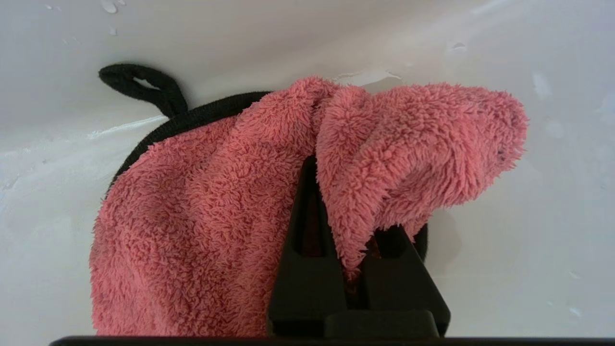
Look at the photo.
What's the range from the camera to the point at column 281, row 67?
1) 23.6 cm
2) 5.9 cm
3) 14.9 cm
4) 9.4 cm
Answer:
3)
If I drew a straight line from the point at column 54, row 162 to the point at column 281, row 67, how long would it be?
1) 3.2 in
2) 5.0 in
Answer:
2)
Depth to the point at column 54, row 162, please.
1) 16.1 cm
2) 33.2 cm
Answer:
1)
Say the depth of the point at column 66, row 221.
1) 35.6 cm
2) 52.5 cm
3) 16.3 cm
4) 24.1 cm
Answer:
3)
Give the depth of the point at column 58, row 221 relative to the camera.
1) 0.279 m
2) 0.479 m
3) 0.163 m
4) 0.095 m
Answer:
3)
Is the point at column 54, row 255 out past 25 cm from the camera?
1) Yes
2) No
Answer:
2)
